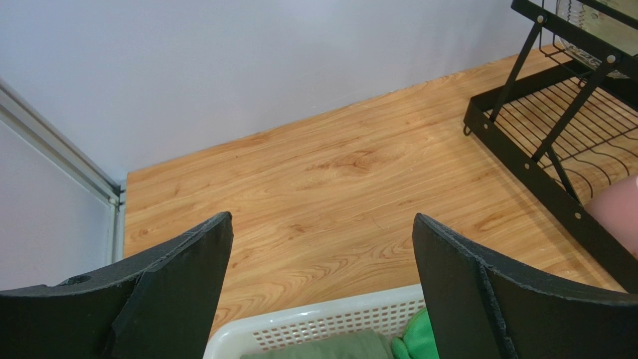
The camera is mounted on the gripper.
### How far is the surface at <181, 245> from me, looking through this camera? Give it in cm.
approx. 10.0 centimetres

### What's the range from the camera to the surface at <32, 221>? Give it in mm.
approx. 462 millimetres

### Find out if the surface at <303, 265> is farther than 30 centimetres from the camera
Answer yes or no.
yes

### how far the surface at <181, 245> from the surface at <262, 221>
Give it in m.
approx. 0.448 metres

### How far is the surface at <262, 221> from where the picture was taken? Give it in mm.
approx. 543 millimetres

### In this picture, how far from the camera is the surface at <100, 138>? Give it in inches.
approx. 22.2 inches

